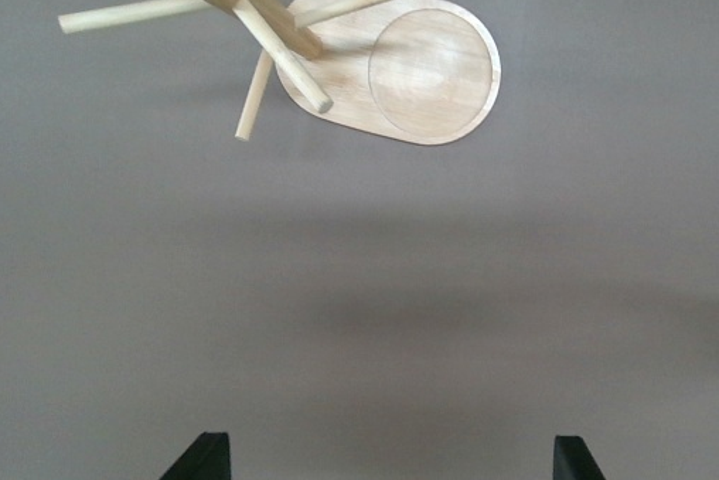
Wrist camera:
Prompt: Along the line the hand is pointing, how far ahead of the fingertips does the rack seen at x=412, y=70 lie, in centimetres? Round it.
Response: 38

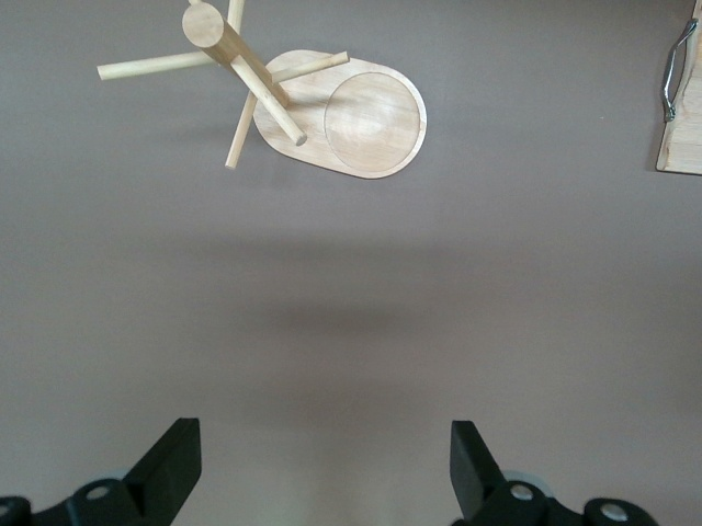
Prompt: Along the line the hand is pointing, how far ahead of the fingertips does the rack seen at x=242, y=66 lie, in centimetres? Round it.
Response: 14

